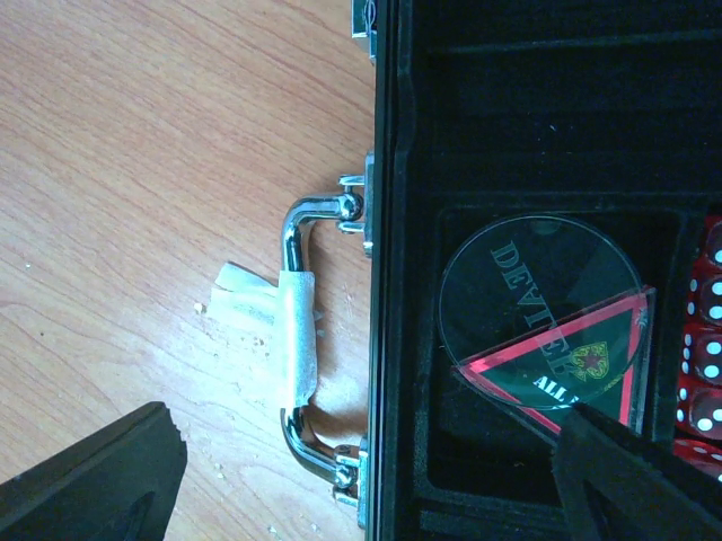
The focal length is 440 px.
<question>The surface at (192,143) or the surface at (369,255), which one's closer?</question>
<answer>the surface at (369,255)</answer>
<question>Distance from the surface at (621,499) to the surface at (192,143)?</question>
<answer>roughly 0.182 meters</answer>
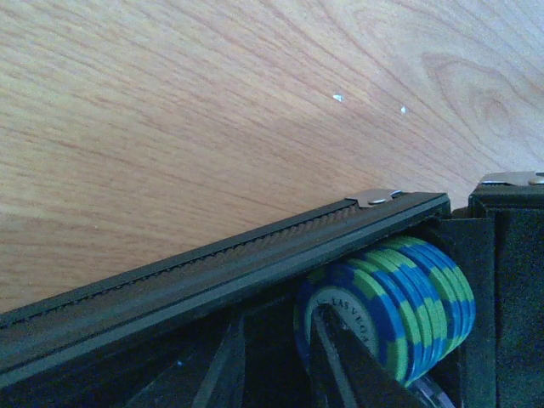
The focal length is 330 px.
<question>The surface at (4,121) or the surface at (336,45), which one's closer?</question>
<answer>the surface at (4,121)</answer>
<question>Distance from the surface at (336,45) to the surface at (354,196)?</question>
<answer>roughly 0.054 meters</answer>
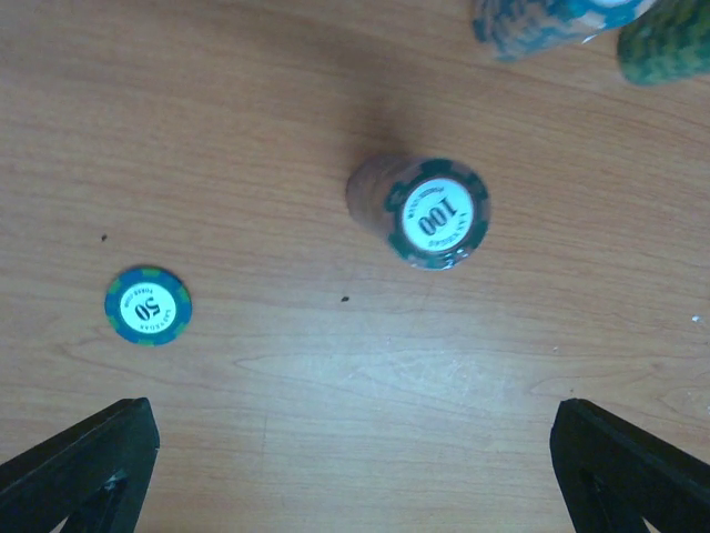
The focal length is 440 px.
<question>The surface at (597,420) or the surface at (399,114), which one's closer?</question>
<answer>the surface at (597,420)</answer>
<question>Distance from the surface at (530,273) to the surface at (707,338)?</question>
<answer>roughly 0.137 meters</answer>
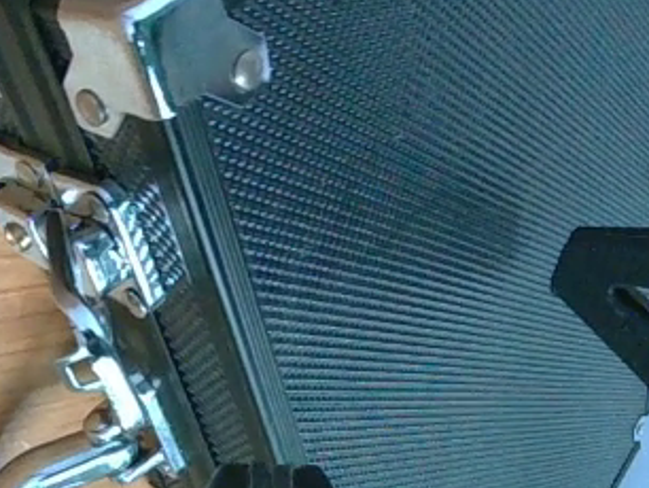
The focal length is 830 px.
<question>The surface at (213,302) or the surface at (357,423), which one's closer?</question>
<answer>the surface at (213,302)</answer>
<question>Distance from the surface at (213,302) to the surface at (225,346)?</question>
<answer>roughly 0.011 meters</answer>
